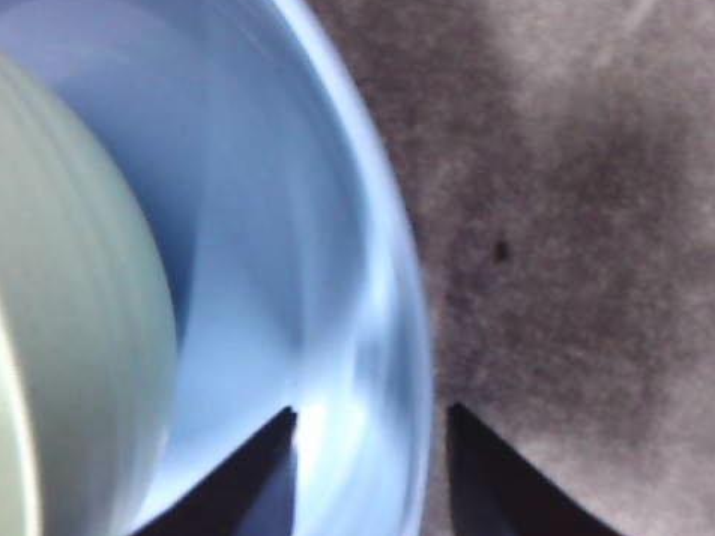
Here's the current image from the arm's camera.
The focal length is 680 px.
Which is more close to camera, the point at (506, 328) or the point at (491, 505)?
[a] the point at (506, 328)
[b] the point at (491, 505)
=> [b]
What is the depth value of the point at (272, 412)?
[a] 5.7in
[b] 2.7in
=> [a]
From this vantage point, how far off is the point at (187, 39)?
[a] 2.7in
[b] 0.7in
[c] 5.2in
[d] 1.4in
=> [c]
Is the point at (449, 377) in excess of 3in from the lens?
[a] No
[b] Yes
=> [b]
Is the point at (392, 449) further back in the scene than the point at (29, 404)?
[a] Yes
[b] No
=> [a]
